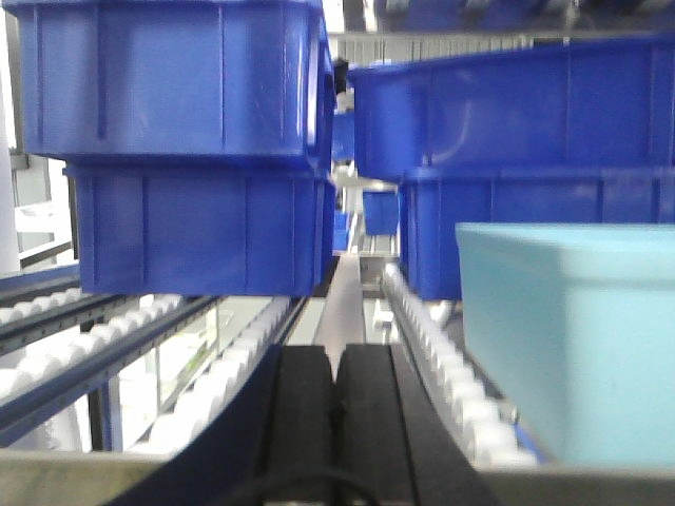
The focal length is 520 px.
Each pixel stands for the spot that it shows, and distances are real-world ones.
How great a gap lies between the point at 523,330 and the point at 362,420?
25.0 centimetres

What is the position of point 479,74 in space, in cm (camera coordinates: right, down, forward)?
(20.9, -21.2, 71.2)

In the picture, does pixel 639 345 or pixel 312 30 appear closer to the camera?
pixel 639 345

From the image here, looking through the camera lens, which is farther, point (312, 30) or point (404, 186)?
point (404, 186)

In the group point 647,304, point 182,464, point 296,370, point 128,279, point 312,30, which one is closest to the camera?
point 182,464

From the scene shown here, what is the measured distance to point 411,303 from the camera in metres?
0.656

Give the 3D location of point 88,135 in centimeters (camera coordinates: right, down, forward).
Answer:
(-25.6, -10.2, 56.7)

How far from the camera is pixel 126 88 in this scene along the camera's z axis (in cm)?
55.5

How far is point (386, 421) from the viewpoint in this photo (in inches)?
3.34

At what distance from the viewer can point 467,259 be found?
458 mm

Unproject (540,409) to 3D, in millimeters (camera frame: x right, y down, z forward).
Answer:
(117, 98, 285)

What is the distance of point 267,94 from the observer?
1.788 ft

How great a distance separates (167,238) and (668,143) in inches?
25.25

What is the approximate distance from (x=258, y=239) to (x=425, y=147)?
273mm

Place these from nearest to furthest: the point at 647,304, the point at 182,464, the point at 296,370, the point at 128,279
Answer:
the point at 182,464 < the point at 296,370 < the point at 647,304 < the point at 128,279

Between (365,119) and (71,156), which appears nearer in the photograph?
(71,156)

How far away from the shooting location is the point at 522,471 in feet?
0.729

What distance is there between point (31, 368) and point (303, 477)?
0.406 meters

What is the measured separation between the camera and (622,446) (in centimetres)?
24.1

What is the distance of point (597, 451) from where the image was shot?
0.243 meters

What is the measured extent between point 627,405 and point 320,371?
20.1cm

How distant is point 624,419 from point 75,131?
0.557m

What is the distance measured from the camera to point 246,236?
0.670 m
